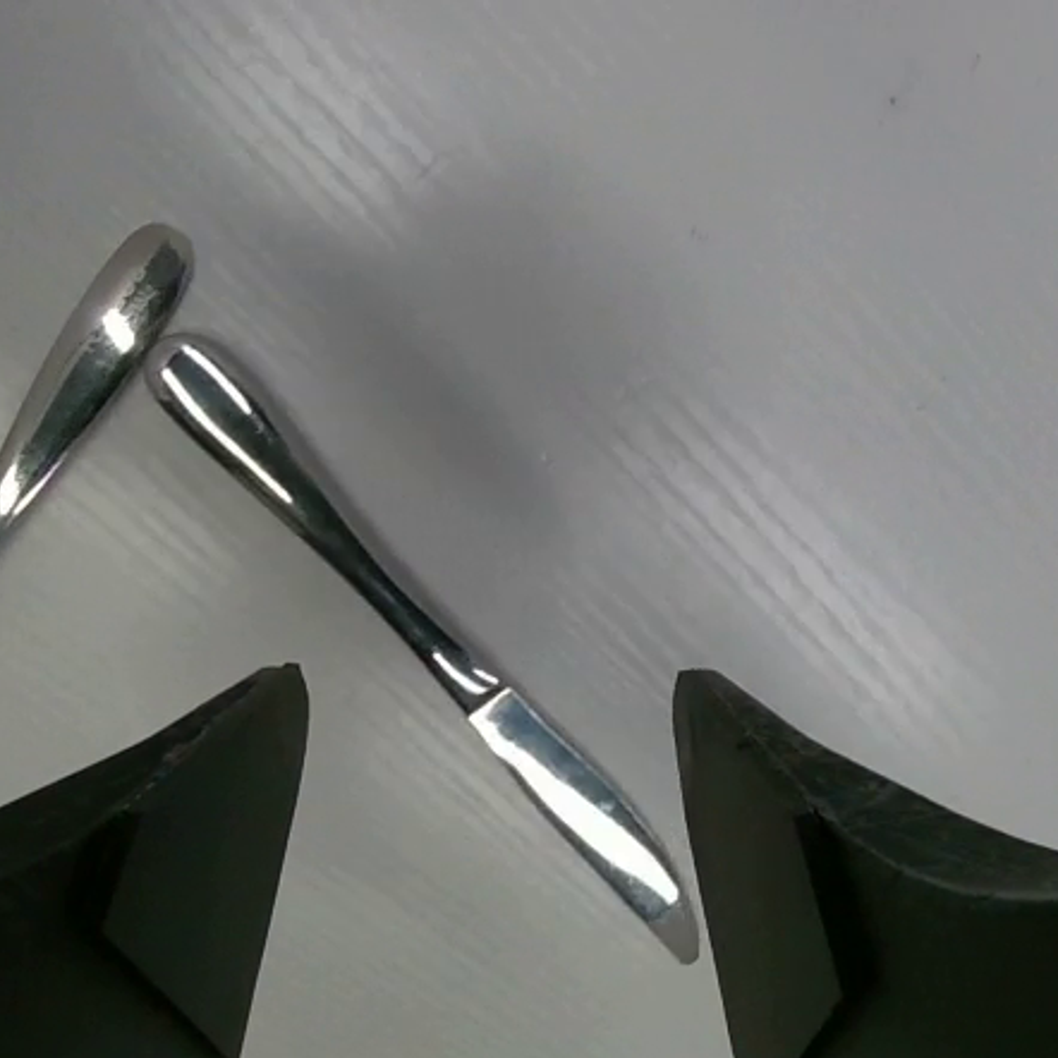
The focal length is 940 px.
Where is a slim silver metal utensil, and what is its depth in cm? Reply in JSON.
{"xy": [207, 393], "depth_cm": 17.6}
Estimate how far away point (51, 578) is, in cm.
18.5
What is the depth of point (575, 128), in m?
0.167
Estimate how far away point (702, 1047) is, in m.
0.243
